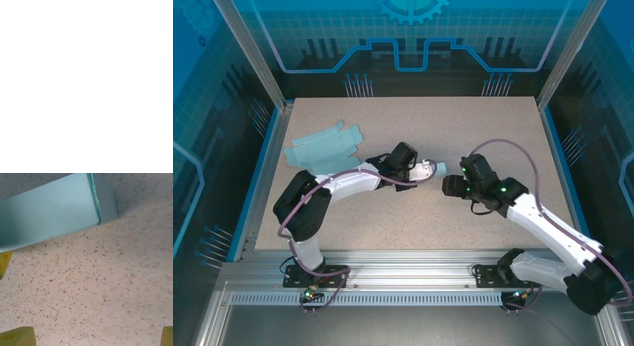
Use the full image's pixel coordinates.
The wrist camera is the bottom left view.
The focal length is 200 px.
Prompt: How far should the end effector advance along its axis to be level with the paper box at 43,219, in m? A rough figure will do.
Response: 0.09 m.

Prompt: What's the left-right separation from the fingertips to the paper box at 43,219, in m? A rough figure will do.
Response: Left by 0.04 m.

